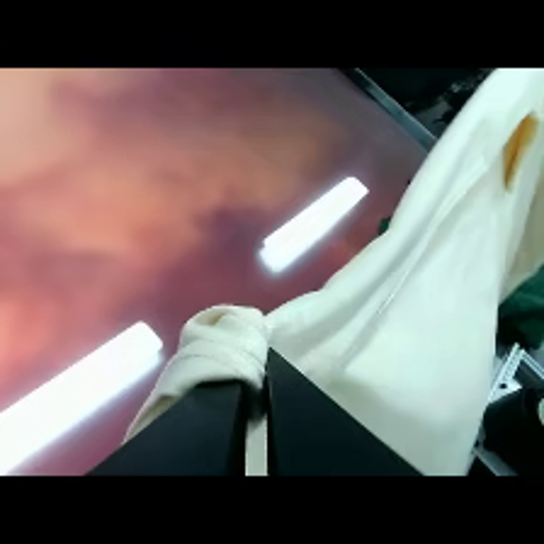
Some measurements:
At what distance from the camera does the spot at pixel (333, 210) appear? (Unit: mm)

Maybe 932 millimetres.

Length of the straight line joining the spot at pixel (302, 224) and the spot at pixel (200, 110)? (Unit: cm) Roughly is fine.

That's roughly 24 centimetres.

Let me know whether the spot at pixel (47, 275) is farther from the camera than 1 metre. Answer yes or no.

No

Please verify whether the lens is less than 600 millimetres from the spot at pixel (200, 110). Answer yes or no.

No

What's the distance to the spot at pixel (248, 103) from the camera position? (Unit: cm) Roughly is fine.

98 centimetres or so.

